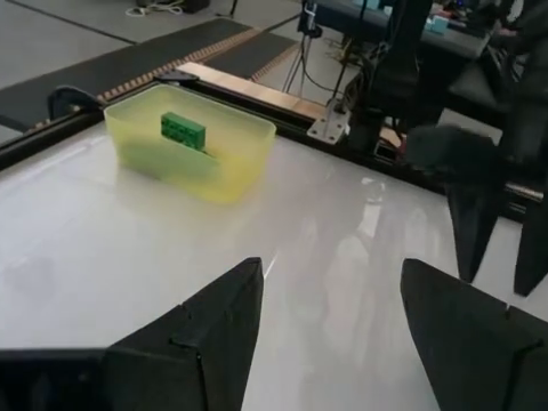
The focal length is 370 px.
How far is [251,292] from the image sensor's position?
8.8 centimetres

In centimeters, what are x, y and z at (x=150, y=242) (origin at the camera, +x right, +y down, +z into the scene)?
(-12.7, 3.8, 39.0)

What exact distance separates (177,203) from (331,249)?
0.188 meters

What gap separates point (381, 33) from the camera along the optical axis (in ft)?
2.740

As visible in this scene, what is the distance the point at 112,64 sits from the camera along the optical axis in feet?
8.418

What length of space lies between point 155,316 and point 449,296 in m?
0.294

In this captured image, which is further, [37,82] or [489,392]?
[37,82]

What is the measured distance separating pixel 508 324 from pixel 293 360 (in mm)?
272

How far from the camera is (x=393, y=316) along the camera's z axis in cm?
36.5

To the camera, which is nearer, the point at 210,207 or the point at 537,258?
the point at 537,258

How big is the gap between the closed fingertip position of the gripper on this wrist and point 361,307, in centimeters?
28.2

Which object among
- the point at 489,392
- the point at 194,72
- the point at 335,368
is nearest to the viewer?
the point at 489,392

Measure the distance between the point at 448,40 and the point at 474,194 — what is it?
2.285 ft

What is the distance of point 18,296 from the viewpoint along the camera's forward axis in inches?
12.62

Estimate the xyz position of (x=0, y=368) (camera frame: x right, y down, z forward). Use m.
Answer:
(-0.026, 0.015, 0.037)

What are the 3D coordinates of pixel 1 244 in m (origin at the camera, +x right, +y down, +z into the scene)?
(-0.253, 0.037, 0.359)

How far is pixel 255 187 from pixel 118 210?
0.167m

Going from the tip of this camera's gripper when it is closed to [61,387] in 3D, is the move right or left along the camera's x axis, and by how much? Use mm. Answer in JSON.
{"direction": "left", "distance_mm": 39}

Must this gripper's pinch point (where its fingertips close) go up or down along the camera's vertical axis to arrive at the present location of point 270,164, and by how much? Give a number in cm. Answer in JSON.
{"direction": "up", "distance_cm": 7.9}

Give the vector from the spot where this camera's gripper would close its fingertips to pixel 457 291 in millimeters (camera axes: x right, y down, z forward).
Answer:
(23, -1, -30)

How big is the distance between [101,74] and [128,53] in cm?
43.0

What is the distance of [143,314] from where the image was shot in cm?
32.4

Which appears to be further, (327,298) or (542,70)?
(327,298)

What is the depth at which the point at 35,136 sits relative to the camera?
47.3 centimetres

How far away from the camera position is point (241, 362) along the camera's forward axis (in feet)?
0.270

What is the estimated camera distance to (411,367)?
12.67 inches

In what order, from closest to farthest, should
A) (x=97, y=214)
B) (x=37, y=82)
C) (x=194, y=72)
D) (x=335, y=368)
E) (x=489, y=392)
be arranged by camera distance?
(x=489, y=392) < (x=335, y=368) < (x=97, y=214) < (x=194, y=72) < (x=37, y=82)
